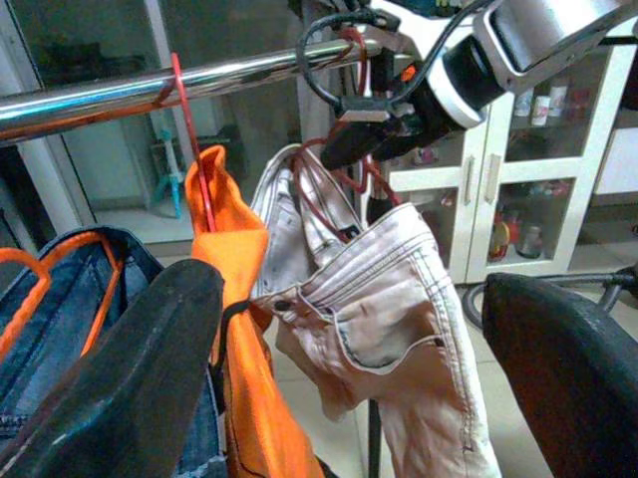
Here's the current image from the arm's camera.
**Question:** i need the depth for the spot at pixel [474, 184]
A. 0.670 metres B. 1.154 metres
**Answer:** B. 1.154 metres

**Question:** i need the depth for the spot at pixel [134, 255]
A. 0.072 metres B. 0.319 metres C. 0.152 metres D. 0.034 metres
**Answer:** B. 0.319 metres

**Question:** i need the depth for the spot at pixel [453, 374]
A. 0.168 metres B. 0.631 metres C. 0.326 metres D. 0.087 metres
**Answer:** C. 0.326 metres

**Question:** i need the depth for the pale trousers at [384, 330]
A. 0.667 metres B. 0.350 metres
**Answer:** B. 0.350 metres

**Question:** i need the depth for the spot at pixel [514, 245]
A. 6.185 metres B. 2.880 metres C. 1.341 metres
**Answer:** C. 1.341 metres

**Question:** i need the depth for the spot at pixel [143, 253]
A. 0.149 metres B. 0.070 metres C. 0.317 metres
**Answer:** C. 0.317 metres

